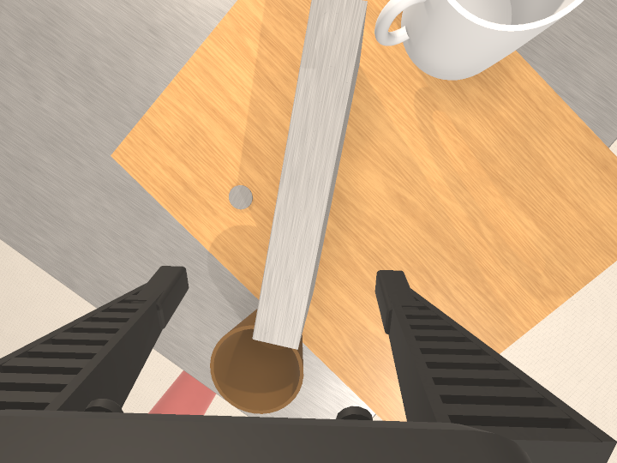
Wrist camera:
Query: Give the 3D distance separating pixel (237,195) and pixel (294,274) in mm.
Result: 147
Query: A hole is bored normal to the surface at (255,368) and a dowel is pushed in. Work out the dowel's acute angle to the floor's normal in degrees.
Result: 82
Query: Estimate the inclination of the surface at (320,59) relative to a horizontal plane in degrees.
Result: 0
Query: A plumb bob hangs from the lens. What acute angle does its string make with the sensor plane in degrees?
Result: 79
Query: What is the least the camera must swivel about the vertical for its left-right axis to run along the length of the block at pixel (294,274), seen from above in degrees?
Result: 79
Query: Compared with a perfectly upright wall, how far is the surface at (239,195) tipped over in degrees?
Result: 90
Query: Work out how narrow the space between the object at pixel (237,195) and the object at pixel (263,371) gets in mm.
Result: 96
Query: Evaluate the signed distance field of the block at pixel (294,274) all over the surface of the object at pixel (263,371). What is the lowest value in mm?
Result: 8
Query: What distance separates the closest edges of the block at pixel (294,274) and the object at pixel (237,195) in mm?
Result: 44
